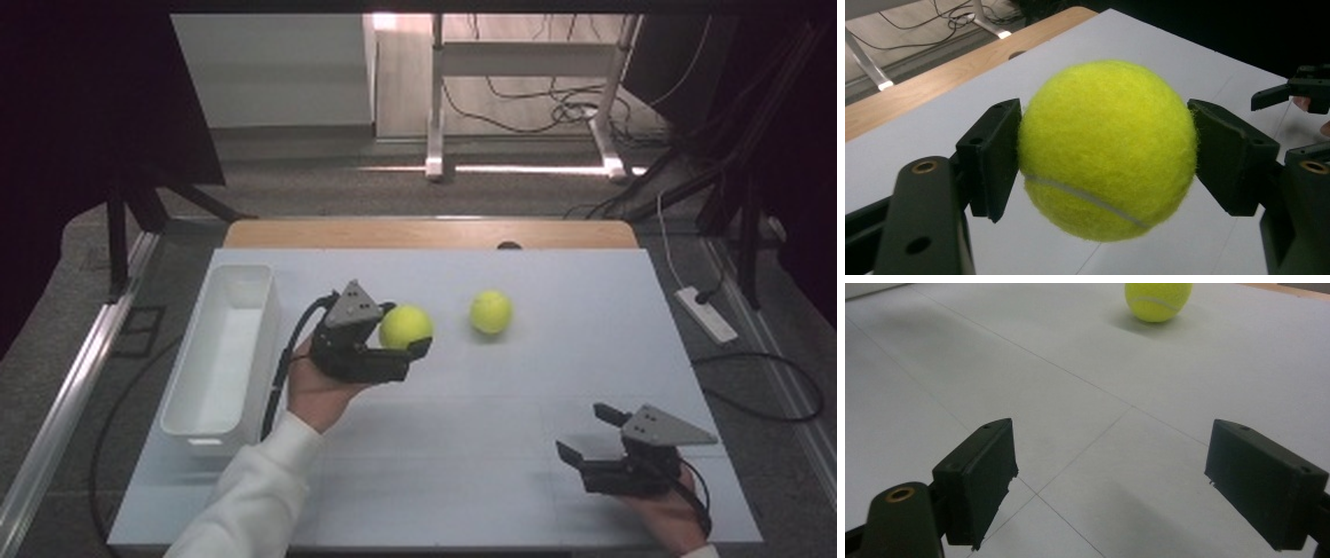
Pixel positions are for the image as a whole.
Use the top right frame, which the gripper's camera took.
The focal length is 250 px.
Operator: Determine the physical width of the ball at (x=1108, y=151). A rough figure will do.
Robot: That'd be about 7 centimeters.
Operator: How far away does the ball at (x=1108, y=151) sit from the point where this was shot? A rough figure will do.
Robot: That's 8 centimeters.
